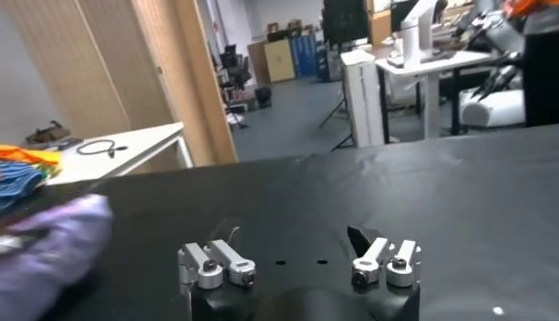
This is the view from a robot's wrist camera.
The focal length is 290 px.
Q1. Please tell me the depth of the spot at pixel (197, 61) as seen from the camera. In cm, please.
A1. The spot at pixel (197, 61) sits about 223.8 cm away.

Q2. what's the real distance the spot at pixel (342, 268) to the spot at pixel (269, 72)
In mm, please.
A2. It comes to 6882 mm.

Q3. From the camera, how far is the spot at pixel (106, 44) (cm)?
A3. I'd estimate 202.6 cm.

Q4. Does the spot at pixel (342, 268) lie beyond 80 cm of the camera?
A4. Nope.

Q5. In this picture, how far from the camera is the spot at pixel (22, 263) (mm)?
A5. Looks like 290 mm.

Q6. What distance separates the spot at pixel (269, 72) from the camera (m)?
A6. Somewhere near 6.788 m.

